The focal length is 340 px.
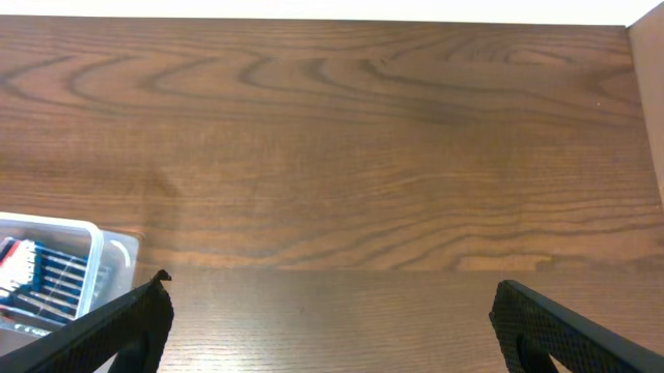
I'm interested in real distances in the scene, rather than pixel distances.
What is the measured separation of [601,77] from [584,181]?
161 mm

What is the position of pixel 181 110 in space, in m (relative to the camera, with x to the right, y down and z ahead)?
(-0.201, -0.102, 0.457)

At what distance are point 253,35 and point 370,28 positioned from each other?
0.556ft

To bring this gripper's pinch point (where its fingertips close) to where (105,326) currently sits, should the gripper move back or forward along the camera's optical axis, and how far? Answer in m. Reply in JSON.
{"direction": "back", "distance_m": 0.024}

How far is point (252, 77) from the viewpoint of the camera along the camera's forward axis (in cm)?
46.8

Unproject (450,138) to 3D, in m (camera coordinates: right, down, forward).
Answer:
(0.164, -0.063, 0.451)

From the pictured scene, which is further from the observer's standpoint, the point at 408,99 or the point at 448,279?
the point at 408,99

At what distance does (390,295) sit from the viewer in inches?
16.02

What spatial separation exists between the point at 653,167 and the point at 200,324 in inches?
24.28

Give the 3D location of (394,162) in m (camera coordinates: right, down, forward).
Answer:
(0.087, -0.030, 0.443)

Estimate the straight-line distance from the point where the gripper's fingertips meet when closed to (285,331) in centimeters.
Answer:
33.7

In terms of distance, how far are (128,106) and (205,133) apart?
11.7 centimetres

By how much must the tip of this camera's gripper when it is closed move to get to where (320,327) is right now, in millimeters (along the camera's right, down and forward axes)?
(-10, 135, 304)

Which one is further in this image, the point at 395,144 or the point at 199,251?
the point at 395,144

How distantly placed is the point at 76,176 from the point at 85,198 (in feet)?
0.109

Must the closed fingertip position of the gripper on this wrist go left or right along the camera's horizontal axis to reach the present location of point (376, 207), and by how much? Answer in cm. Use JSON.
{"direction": "right", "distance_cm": 6.0}

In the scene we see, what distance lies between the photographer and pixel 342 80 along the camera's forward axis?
46.8cm

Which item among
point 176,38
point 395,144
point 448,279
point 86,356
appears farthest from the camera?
point 176,38

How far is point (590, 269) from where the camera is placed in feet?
1.364

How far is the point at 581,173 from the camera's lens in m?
0.443

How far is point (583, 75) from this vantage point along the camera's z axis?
0.474 meters

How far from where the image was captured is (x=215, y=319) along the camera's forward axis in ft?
1.311

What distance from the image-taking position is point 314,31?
484mm

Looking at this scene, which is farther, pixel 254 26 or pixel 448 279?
pixel 254 26

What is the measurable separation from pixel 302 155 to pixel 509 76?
0.314m

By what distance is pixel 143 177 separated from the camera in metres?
0.436

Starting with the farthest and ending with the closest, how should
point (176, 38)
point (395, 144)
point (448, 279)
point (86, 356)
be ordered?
point (176, 38) > point (395, 144) > point (448, 279) > point (86, 356)
